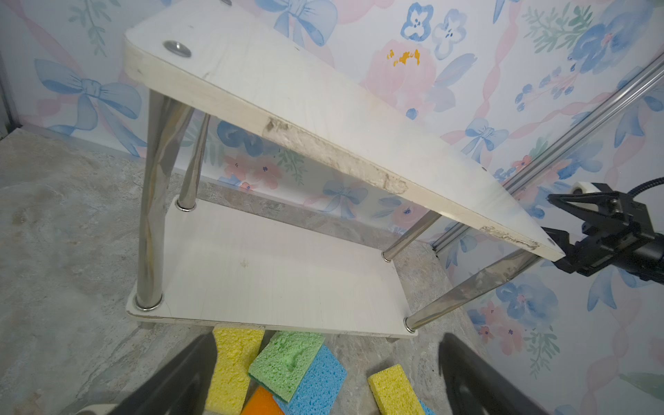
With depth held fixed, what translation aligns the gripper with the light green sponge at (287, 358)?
Left by 0.056 m, down by 0.252 m
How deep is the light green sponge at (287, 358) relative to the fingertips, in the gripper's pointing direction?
About 0.160 m
